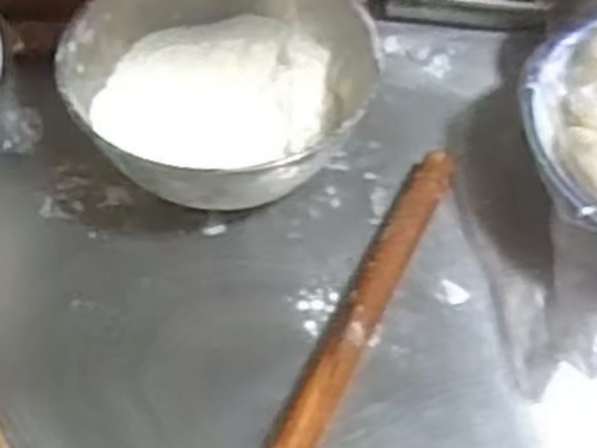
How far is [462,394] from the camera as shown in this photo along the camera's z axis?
60.0 centimetres

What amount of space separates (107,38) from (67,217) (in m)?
0.13

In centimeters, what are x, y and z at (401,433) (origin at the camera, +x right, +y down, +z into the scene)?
(6.1, 12.4, 58.6)

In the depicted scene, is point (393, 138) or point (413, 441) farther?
point (393, 138)

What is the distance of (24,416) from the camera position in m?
0.59

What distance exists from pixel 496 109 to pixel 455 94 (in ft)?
0.11

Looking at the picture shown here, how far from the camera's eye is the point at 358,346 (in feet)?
1.96

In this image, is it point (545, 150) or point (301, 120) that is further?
point (301, 120)

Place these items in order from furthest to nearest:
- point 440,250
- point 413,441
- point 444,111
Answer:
point 444,111
point 440,250
point 413,441

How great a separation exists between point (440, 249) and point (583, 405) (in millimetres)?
138

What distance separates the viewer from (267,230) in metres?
0.68

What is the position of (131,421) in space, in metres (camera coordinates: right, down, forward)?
(-0.101, 0.119, 0.594)

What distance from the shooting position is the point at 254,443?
23.01 inches

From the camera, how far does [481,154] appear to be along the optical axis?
0.76 metres

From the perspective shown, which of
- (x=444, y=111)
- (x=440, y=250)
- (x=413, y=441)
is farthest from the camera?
(x=444, y=111)

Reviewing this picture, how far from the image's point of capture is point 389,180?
702mm

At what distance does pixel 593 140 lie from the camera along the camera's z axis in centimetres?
60.8

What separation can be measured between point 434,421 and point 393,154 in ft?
0.69

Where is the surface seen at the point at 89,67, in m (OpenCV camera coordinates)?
(-0.147, -0.110, 0.690)

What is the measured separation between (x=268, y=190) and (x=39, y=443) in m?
0.21

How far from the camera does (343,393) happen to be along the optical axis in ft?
1.92

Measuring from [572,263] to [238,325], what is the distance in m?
0.21

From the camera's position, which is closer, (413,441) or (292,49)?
(413,441)
